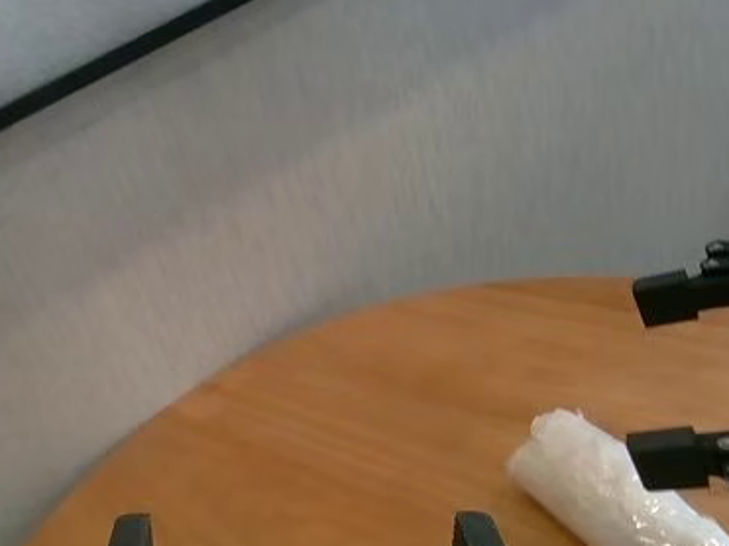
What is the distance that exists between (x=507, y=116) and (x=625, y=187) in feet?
0.678

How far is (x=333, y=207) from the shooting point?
602 millimetres

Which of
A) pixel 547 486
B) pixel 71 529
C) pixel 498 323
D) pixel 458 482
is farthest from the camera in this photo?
pixel 498 323

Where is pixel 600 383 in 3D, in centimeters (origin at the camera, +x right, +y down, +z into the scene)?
(13.7, 6.6, 47.6)

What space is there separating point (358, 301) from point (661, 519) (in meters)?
0.337

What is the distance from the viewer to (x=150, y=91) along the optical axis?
0.481 m

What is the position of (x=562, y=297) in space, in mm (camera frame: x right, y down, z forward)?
(133, 18, 550)

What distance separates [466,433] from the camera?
0.469 meters

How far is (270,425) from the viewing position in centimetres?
51.5

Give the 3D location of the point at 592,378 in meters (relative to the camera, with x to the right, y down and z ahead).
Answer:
(0.134, 0.064, 0.480)

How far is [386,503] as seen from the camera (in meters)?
0.438

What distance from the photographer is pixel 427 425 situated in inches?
18.94

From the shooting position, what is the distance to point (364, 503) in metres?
0.441

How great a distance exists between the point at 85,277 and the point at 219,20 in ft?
0.616

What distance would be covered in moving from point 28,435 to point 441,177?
0.386m

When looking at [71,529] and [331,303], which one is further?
[331,303]

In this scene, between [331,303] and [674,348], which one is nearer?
[674,348]

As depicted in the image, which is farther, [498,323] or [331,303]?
[331,303]

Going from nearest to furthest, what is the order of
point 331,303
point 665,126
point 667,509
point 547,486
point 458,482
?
point 667,509
point 547,486
point 458,482
point 331,303
point 665,126

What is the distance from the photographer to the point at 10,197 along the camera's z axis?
1.454 feet

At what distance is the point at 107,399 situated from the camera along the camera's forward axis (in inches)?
20.71

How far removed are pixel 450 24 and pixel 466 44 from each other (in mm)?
24

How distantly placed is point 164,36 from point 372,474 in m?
0.287
